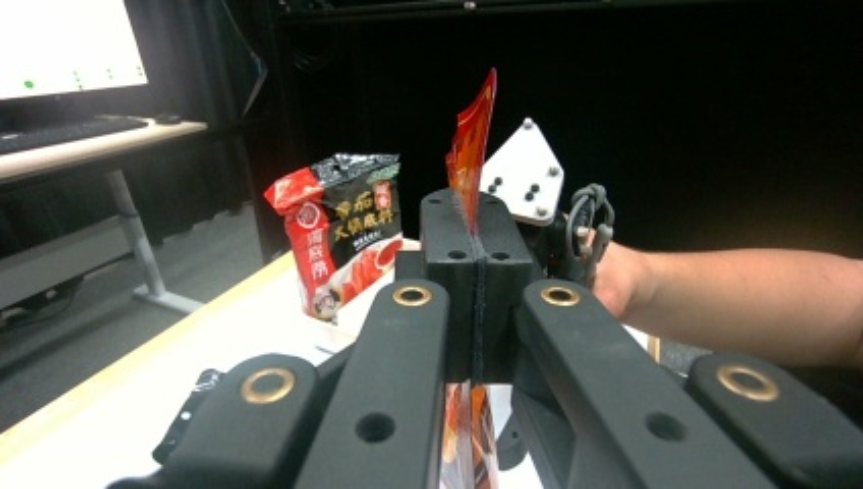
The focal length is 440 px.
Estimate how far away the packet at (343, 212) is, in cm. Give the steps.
Actual size ≈ 15.2 cm
Opposite edges: (326, 159), (368, 285)
Size in pixels = √((368 − 326)² + (285 − 159)²) = 133 px
Depth = focal length × actual size / size in pixels = 440 × 15.2 / 133 = 50.3 cm
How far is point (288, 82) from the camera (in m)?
1.43
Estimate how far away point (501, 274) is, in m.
0.09
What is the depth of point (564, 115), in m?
1.05
